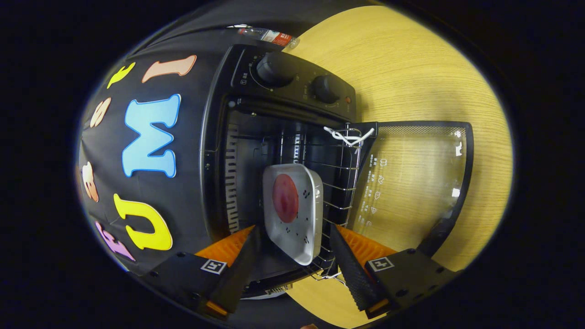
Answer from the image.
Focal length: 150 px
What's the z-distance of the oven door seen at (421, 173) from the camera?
4.9 inches

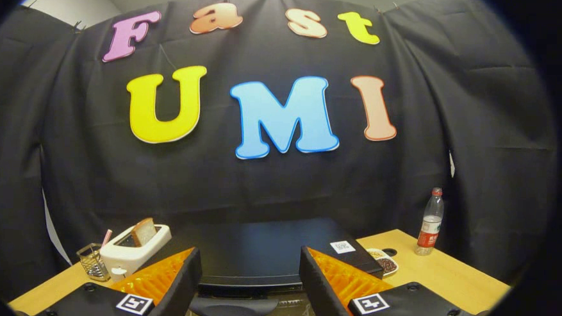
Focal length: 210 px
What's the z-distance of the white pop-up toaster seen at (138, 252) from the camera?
10.7 inches

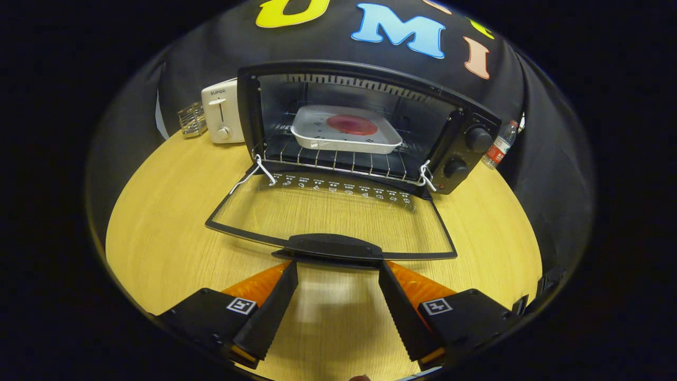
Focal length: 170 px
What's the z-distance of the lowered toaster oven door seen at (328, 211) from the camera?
8.7 inches

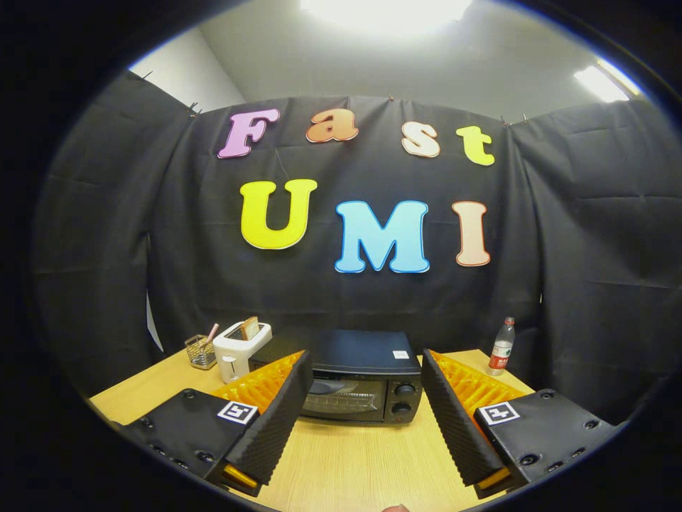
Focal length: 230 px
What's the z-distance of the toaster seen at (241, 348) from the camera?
18.1 inches

